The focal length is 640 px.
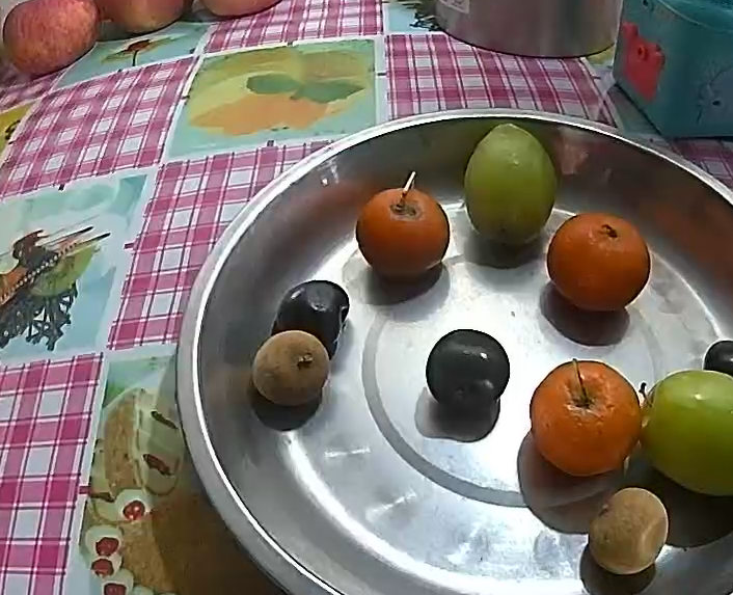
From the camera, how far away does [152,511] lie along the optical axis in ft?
0.682

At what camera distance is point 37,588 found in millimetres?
191

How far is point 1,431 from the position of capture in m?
0.238

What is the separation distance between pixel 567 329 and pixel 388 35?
262 mm

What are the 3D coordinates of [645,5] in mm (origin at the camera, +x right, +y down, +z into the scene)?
(138, -161, 287)

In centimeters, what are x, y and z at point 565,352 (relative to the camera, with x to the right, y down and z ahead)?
(7.5, 1.9, 23.3)

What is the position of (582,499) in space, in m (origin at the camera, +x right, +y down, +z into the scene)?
(0.072, 0.065, 0.194)

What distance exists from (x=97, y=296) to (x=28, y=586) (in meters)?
0.134

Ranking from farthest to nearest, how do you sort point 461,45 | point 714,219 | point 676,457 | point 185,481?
point 461,45, point 714,219, point 185,481, point 676,457

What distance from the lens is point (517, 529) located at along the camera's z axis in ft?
0.624

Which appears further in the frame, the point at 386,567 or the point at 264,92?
the point at 264,92

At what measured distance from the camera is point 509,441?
211 mm

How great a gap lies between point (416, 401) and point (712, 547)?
0.377 feet

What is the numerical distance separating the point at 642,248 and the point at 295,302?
0.430 feet

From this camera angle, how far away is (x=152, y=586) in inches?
7.45

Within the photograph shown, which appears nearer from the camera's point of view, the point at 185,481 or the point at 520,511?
the point at 520,511

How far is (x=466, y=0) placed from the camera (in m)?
0.373

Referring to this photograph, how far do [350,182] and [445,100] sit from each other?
0.106 metres

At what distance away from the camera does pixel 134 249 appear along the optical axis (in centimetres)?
29.4

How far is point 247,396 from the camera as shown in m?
0.220

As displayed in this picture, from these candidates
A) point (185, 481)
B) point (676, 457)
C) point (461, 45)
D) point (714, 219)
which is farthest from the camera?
point (461, 45)

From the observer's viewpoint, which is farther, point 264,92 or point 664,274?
point 264,92
